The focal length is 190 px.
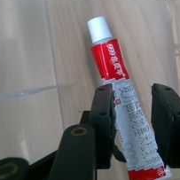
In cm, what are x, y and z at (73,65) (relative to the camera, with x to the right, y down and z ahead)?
(-1.3, -2.0, 15.8)

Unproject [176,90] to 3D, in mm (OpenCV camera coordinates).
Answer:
(71, 0, 150)

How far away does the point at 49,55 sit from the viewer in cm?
15.9

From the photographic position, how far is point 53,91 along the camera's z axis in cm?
16.2

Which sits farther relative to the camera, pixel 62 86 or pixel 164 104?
pixel 62 86

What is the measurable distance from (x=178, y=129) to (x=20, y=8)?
14.8 centimetres

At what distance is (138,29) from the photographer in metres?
0.15

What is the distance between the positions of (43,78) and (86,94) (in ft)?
0.12

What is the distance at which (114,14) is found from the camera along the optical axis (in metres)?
0.15

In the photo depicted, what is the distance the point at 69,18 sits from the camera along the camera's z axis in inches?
6.11

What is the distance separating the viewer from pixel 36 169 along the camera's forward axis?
0.211 ft

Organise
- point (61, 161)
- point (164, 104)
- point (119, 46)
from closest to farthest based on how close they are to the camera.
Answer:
point (61, 161), point (164, 104), point (119, 46)

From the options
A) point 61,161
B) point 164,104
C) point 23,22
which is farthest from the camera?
point 23,22

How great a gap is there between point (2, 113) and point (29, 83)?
0.03 m

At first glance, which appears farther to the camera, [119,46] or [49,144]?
[49,144]

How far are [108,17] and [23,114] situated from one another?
105mm

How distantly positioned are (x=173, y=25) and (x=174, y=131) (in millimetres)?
108

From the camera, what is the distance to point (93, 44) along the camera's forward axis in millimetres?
141

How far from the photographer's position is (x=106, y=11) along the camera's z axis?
0.15 m

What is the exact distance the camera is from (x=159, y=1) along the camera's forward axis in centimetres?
14.6

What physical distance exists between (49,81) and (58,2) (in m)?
0.06

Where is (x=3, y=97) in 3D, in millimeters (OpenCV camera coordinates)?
(-68, 6, 166)

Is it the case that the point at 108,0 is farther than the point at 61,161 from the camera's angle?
Yes
